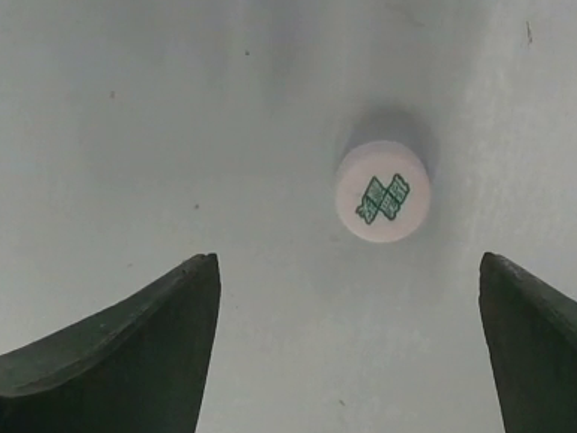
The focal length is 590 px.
Report the depth value at the point at x=148, y=9. Measure in cm. Leave out the unit. -> 17.3
Give me the depth of the point at x=47, y=82. Measure in cm. Leave out the unit. -> 18.4
Distance of the point at x=275, y=381 from the lens? Measure in cm. Leave out the unit. -> 21.6
I'm checking: the point at x=498, y=220 further than 13 cm from the camera? -> Yes.
What's the depth to the point at x=576, y=269? Measure in cm. Leave out the unit. -> 18.9
